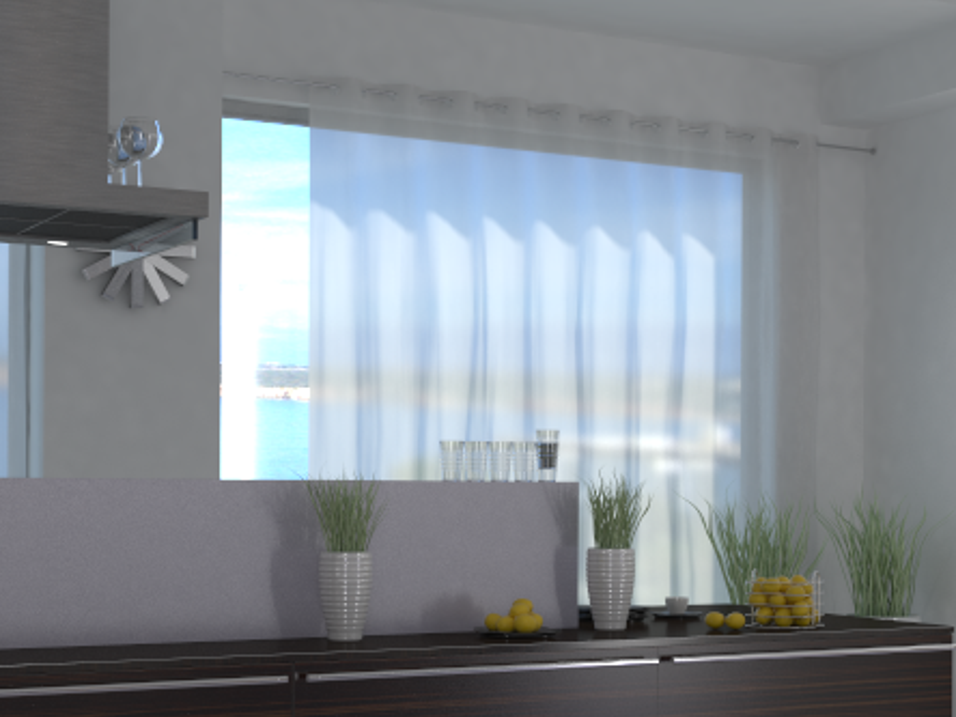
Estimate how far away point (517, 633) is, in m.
5.496
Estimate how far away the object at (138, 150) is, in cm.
542.5
